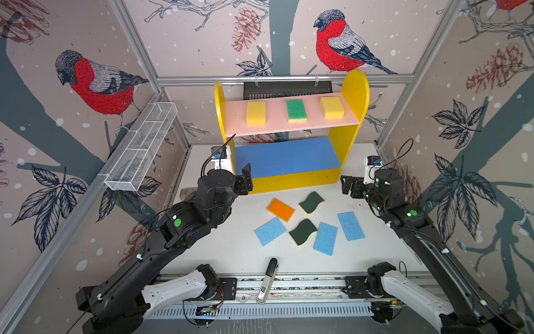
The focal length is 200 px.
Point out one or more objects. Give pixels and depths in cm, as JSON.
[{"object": "orange sponge", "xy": [280, 210], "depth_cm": 94.8}, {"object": "green yellow sponge", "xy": [296, 109], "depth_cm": 75.6}, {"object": "black silver handheld tool", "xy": [273, 266], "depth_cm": 74.7}, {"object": "black vent panel", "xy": [251, 90], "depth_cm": 94.8}, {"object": "white wire mesh basket", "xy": [132, 162], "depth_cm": 74.1}, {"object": "pink upper shelf board", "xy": [276, 122], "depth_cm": 73.9}]
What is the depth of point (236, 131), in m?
0.707
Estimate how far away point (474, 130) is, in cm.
66.0
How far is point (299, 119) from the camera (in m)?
0.729
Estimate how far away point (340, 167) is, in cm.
95.8
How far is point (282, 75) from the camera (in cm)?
96.0
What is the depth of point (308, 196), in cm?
98.0
